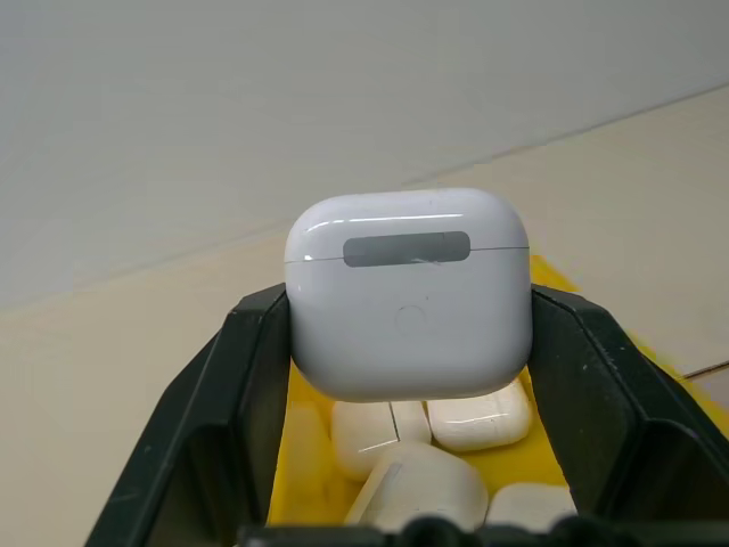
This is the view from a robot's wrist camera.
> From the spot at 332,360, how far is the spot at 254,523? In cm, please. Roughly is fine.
3
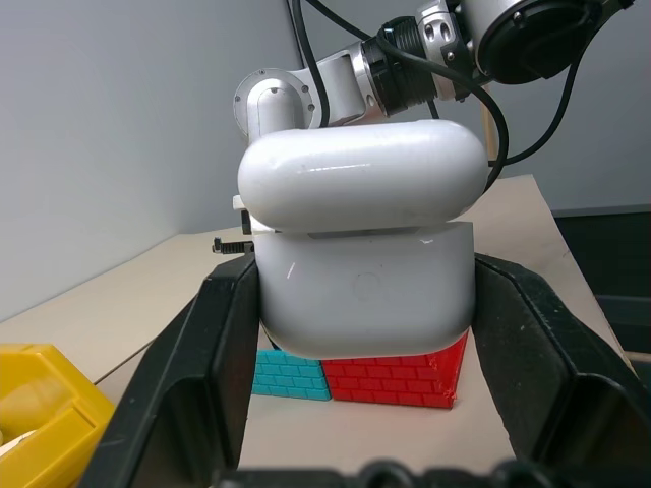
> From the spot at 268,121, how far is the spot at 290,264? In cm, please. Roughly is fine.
20
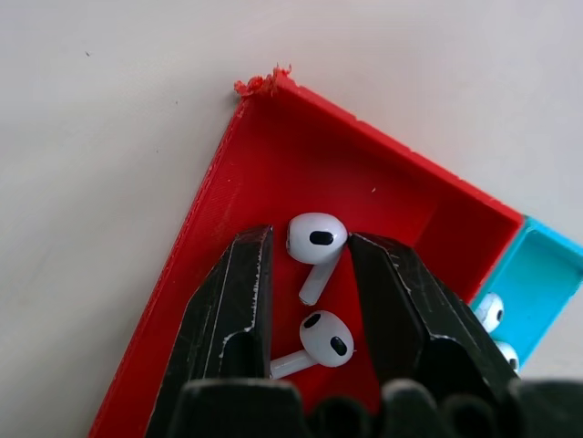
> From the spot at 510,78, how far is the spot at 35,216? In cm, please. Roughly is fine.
14
